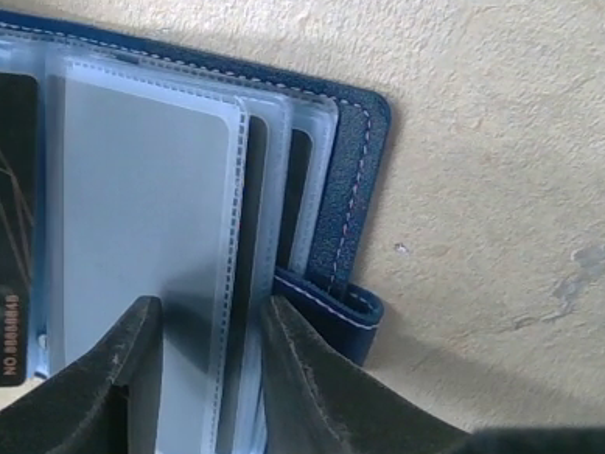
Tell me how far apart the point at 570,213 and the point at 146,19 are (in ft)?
0.320

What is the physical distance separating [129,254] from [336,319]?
0.162ft

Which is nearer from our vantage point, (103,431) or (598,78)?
(103,431)

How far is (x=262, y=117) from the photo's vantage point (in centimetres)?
13.4

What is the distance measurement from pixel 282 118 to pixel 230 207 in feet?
0.068

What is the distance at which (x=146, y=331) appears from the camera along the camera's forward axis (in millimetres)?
117

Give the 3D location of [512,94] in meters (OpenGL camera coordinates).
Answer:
(0.038, 0.025, -0.131)

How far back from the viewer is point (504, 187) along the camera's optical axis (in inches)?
5.38

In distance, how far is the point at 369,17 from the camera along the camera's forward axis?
5.33 inches

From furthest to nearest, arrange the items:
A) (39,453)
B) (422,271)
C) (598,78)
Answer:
(422,271) > (598,78) > (39,453)

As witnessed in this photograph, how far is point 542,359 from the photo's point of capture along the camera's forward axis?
0.474 ft

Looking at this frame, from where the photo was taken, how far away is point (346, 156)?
5.61 inches

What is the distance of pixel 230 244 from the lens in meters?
0.141

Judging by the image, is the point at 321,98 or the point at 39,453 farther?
the point at 321,98

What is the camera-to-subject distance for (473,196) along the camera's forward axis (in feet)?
0.456

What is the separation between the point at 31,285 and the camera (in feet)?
0.539

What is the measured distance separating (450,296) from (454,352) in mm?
13

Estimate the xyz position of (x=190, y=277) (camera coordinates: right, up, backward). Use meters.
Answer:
(-0.025, -0.011, -0.148)

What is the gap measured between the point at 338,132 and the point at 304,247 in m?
0.026

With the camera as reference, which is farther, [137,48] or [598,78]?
[137,48]

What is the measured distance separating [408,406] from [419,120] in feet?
0.221

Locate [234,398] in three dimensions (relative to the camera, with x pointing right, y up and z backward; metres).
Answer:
(-0.016, -0.041, -0.158)

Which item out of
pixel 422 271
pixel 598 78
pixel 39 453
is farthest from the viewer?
pixel 422 271
